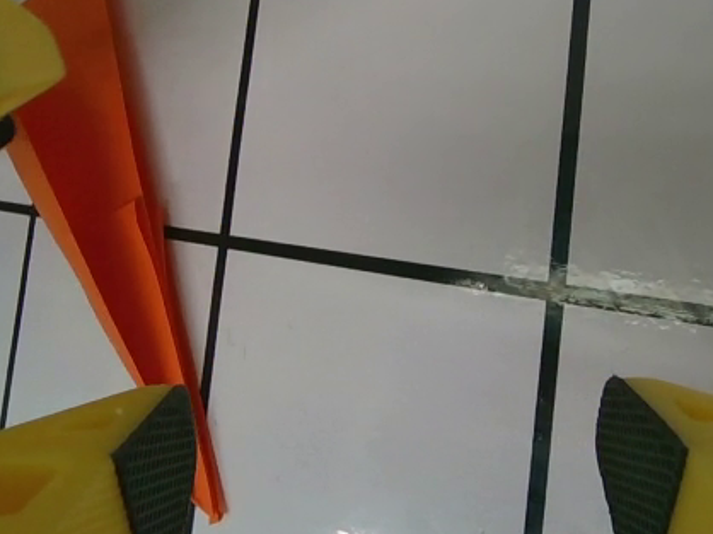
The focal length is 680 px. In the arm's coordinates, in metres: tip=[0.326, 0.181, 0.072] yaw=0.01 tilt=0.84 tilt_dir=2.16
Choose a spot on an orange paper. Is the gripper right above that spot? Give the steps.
Orange paper: pixel (77, 149)
Spot straight below the gripper: (546, 378)
Offset right in the image ≈ -0.145 m
Offset up in the image ≈ 0.068 m
Image right, in the arm's axes = (cos(yaw), sin(yaw)) = (cos(0.01), sin(0.01)) = (1.000, 0.010)
Image up, in the arm's axes = (-sin(yaw), cos(yaw)) = (-0.010, 1.000)
Move = offset right × image right + offset up × image up = -0.145 × (1.000, 0.010) + 0.068 × (-0.010, 1.000) = (-0.146, 0.067) m
Target = tip + move = (0.326, 0.181) + (-0.146, 0.067) = (0.180, 0.248) m
Distance to move = √((-0.146)² + 0.067²) = 0.161 m
Lined up (within 0.02 m)? 0.161 ≥ 0.02, so no
